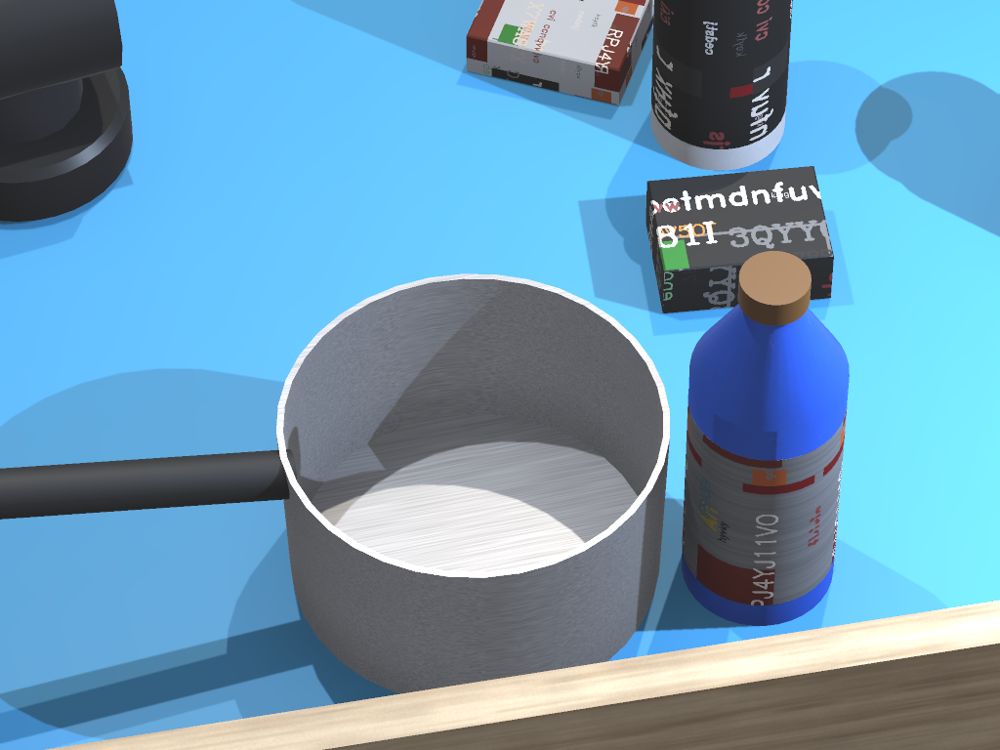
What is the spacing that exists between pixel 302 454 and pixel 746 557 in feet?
0.671

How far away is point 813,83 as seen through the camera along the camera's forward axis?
227.0cm

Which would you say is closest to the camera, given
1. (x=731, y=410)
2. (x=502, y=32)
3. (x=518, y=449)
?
(x=731, y=410)

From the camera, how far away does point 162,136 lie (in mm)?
2250

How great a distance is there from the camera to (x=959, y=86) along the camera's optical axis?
7.443 ft

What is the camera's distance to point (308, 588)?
2035mm

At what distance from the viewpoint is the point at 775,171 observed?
2191 millimetres

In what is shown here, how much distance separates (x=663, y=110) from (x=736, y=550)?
11.32 inches

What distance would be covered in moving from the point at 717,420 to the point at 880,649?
0.662 ft

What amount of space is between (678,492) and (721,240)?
0.130 metres

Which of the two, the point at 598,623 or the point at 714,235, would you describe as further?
the point at 714,235

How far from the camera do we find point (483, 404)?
2.126 metres

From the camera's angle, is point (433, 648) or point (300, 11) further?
point (300, 11)

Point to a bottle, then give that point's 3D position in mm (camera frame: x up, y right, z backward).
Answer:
(764, 450), at (-32, 111, -1964)

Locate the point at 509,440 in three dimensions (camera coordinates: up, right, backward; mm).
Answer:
(-30, 4, -2121)

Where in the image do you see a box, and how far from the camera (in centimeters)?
[731, 230], 216.7 centimeters

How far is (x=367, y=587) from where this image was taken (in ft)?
6.508

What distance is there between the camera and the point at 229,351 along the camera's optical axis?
216.2 cm

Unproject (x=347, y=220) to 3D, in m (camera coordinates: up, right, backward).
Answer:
(0.073, -0.073, -2.214)
